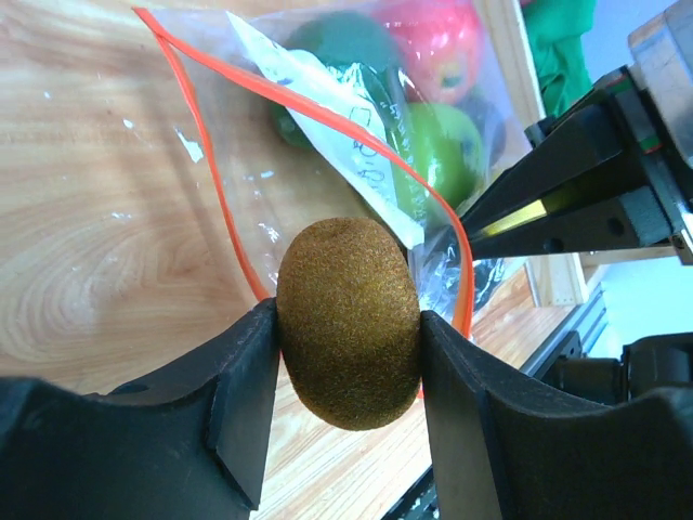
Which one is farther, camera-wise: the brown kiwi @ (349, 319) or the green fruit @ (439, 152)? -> The green fruit.
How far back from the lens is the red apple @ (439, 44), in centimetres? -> 24.7 centimetres.
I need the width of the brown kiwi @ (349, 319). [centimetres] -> 4.4 centimetres.
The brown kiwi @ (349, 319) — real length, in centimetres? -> 6.6 centimetres.
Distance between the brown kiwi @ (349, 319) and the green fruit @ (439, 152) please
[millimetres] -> 143 millimetres.
